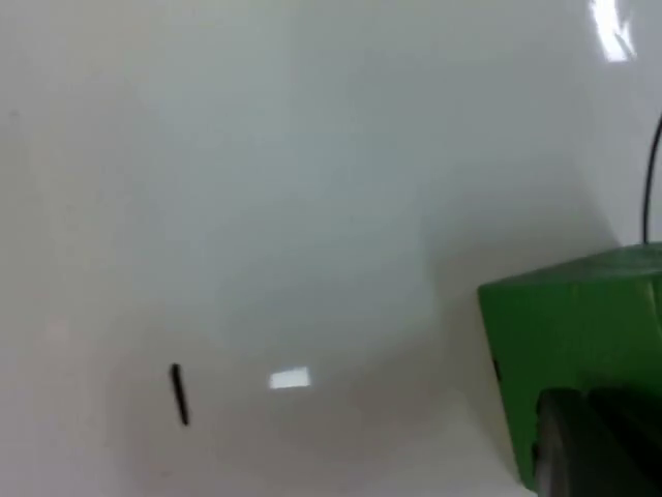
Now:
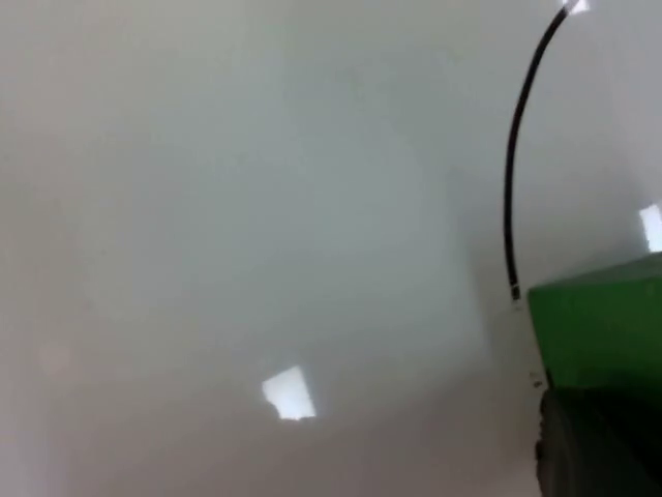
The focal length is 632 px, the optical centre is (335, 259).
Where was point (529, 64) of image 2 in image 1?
out of view
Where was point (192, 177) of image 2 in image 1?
[418, 140]
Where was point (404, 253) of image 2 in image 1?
[562, 223]
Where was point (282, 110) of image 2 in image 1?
[485, 98]
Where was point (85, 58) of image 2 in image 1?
[356, 39]
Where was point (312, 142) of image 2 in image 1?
[504, 126]
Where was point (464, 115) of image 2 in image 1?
[615, 122]
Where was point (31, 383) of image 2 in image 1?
[301, 273]
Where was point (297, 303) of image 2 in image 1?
[481, 248]
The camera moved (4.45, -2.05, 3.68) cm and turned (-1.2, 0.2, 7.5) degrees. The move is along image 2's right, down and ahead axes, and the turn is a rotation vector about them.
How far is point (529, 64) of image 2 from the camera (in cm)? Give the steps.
Match in image 1: out of view, so can't triangulate
Depth by eye ≈ 15.8 cm
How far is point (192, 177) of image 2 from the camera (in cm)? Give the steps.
Match in image 1: (418, 140)
Lens distortion: small
Without the rotation = (418, 140) rotated by (1.2, -0.2, -7.5) degrees = (399, 117)
Disparity in x = 399 − 192 = 207 px
Pixels from centre = 399 − 335 = 64 px
Depth = (focal length × move right − pixels from centre × move ahead) ÷ disparity = (632 × 4.45 − 64 × 3.68) ÷ 207 = (2812.4 − 235.52) ÷ 207 = 2576.88 ÷ 207 = 12.4 cm
